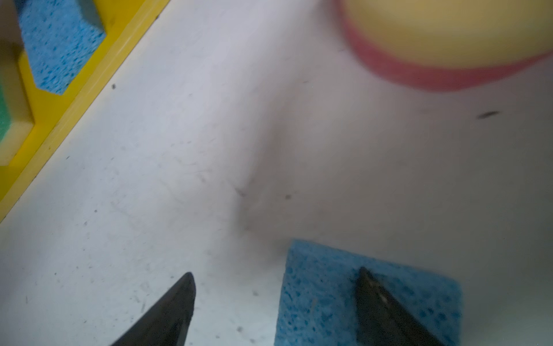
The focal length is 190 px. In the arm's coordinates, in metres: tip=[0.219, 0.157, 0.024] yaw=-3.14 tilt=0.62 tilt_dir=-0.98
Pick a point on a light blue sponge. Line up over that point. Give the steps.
Light blue sponge: pixel (329, 299)
Spot straight below the gripper: (280, 275)
Gap right in the image ≈ 0.025 m
Gap up in the image ≈ -0.006 m
Image right, in the arm's axes = (cos(yaw), sin(yaw)) = (cos(-3.14), sin(-3.14)) = (-1.000, -0.002)
Image up, in the arm's axes = (-sin(yaw), cos(yaw)) = (0.002, -1.000)
Move = gap right * image right + gap up * image up = 0.025 * (-1.000, -0.002) + (-0.006) * (0.002, -1.000) = (-0.025, 0.006) m
New position = tip + move = (0.219, 0.157) + (-0.025, 0.006) = (0.194, 0.163) m
Length of the move = sqrt((-0.025)^2 + 0.006^2) = 0.026 m
Lined up before the move (within 0.02 m)? 0.026 >= 0.02, so no
